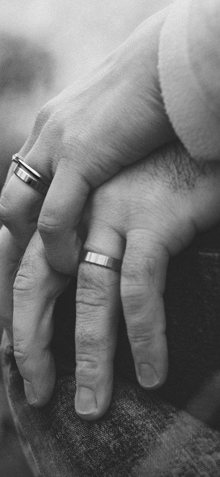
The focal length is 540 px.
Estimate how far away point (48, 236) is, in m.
0.283
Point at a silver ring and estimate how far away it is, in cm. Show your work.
Position in the image: (100, 260)
Edge pixels: (80, 254), (121, 265)
Apparent size = √((121 - 80)² + (265 - 254)²) = 42 px
Real size ≈ 2.1 cm
Distance from the camera = focal length · real size / apparent size = 540 · 2.1 / 42 = 27.0 cm
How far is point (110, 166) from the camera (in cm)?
27.2
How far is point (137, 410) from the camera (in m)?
0.259
